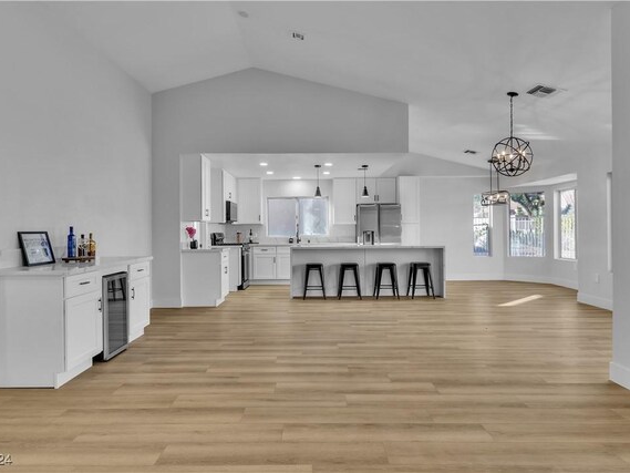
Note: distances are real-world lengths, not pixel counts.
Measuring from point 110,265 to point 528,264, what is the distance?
29.3 ft

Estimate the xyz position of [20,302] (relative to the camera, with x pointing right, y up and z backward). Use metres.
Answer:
(-2.12, -0.48, -2.98)

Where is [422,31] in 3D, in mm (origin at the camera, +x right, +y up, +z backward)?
(1089, 2082, -4325)

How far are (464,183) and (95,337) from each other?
876 centimetres

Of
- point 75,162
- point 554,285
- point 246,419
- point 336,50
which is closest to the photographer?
point 246,419

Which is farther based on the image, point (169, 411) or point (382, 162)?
point (382, 162)

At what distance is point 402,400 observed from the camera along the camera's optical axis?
2771 mm

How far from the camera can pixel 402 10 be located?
403 centimetres

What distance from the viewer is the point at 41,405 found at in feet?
8.79

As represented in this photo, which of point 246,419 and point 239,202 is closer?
point 246,419

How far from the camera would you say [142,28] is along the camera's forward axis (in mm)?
4647

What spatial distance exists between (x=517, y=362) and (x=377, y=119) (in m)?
4.03

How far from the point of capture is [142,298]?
14.7 ft

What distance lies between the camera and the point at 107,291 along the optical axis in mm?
3654

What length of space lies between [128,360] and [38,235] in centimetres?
134

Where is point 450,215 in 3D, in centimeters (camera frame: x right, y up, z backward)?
(319, 50, -1009)

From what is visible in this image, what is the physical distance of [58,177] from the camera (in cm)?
391

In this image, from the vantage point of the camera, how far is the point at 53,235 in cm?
385

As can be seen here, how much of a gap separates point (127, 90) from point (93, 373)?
3.80 meters

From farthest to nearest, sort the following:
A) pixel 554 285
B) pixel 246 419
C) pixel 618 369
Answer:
1. pixel 554 285
2. pixel 618 369
3. pixel 246 419

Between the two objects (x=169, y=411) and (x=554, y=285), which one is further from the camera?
(x=554, y=285)

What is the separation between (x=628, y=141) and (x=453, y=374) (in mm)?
2088

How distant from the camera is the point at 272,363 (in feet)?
11.7
